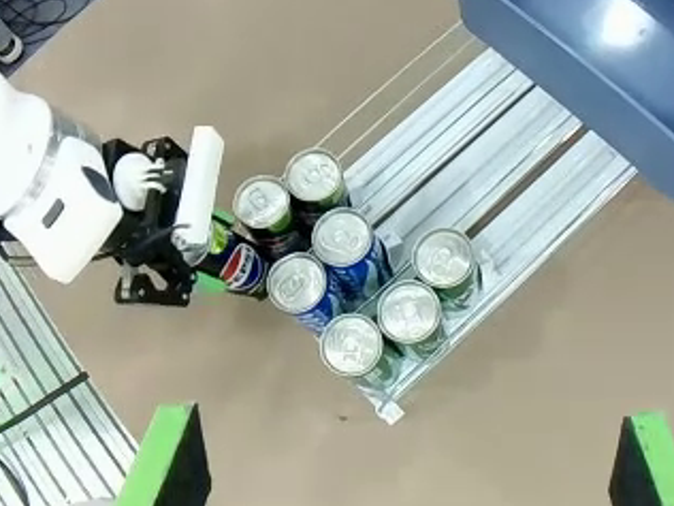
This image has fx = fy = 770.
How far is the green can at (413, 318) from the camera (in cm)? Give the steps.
Physical span ≈ 5.1 cm
Edges: (391, 341), (437, 295)
Apparent span = √((437 − 391)² + (341 − 295)²) = 65 px
Depth = focal length × physical span / apparent span = 770 × 5.1 / 65 = 60.4 cm
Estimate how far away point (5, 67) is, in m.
2.012
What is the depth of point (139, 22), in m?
0.921
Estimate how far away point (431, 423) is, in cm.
72.2
